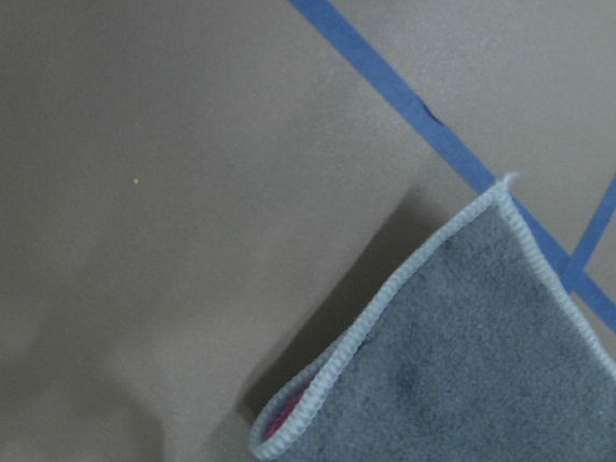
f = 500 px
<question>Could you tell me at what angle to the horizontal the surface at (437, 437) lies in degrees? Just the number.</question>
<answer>4</answer>
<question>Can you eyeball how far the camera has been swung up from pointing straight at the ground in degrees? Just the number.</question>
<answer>25</answer>
